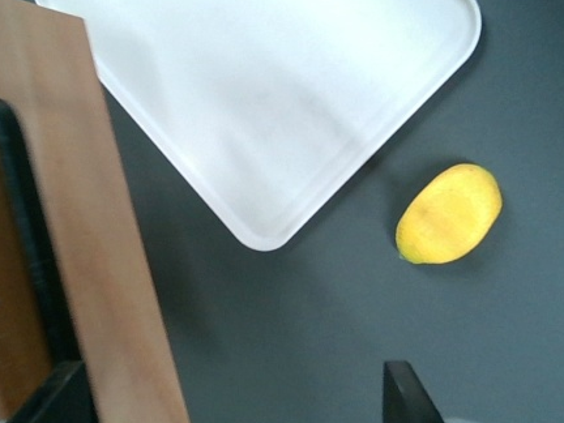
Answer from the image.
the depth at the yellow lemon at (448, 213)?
about 36.6cm
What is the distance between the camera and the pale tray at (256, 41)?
about 42.9cm
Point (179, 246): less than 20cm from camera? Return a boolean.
false
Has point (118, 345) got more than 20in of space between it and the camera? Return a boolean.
false
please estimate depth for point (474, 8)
about 36.2cm
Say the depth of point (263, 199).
about 45.2cm
